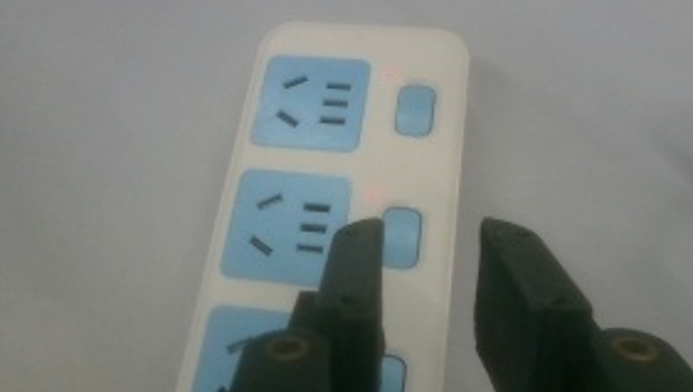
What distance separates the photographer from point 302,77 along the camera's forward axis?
0.180 meters

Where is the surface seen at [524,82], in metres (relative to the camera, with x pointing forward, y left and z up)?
(0.202, -0.068, 0.043)

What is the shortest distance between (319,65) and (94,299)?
0.111 meters

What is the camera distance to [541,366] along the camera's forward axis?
7.0 cm

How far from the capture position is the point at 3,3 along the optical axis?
0.250m

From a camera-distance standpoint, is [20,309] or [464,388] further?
[20,309]

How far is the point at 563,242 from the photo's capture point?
175mm

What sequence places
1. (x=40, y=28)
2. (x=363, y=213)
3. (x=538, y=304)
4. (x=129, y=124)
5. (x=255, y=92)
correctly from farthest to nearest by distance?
1. (x=40, y=28)
2. (x=129, y=124)
3. (x=255, y=92)
4. (x=363, y=213)
5. (x=538, y=304)

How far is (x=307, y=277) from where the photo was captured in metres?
0.151

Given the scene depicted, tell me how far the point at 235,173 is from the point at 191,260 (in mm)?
42

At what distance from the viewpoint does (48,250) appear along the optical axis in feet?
0.653

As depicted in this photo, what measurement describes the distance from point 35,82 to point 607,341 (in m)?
0.238

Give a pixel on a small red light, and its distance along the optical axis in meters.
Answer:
(376, 191), 0.160 meters

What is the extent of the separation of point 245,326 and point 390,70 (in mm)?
93

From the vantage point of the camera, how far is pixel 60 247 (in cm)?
19.9

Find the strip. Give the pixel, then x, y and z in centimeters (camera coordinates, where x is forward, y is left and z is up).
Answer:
(344, 178), at (16.3, 0.0, 0.5)

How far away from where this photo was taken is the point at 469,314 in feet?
0.556

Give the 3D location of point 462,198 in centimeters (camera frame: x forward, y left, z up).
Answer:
(18.6, -4.1, -0.1)

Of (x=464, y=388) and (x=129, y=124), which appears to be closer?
(x=464, y=388)
